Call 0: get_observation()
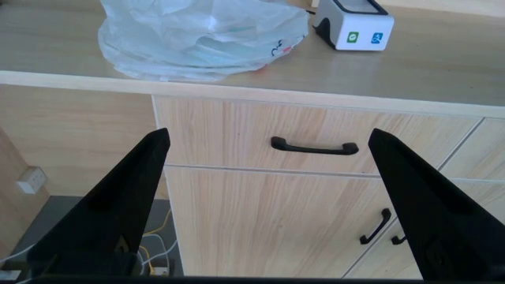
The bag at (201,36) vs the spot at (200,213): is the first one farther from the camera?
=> No
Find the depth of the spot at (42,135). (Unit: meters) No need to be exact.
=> Roughly 1.04 meters
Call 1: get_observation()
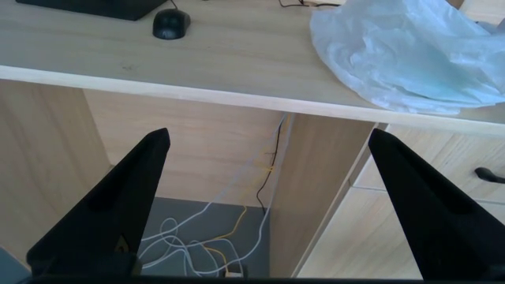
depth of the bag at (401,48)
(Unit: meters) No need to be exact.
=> Roughly 0.34 meters
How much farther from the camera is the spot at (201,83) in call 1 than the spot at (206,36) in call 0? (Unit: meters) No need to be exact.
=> 0.07 meters
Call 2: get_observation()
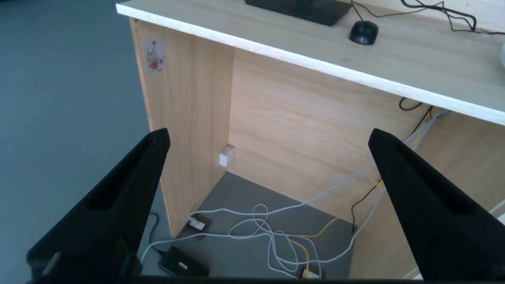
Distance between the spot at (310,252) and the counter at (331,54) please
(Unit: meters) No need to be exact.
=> Roughly 1.10 meters
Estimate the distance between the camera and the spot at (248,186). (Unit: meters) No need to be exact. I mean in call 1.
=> Roughly 1.28 meters
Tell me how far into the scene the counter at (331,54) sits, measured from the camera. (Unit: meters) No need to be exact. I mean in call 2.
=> Roughly 0.37 meters
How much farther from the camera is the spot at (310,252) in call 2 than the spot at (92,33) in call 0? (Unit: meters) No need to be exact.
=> 0.83 meters
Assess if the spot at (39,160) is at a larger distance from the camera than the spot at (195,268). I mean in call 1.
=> No
